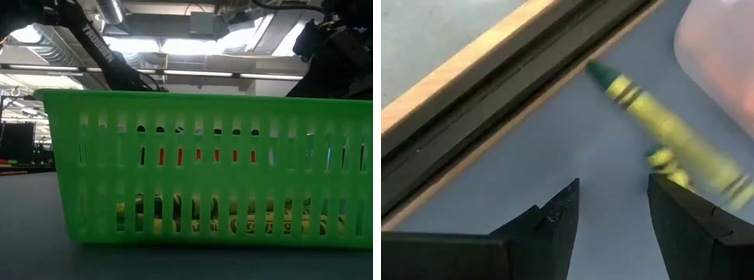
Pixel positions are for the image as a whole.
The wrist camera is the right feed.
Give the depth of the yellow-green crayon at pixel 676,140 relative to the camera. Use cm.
11cm
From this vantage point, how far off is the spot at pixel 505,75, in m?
0.10m
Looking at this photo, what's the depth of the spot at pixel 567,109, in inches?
4in
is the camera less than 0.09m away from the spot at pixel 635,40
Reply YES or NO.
NO
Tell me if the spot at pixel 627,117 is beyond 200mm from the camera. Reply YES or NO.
NO
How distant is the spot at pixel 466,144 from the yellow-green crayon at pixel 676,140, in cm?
9cm
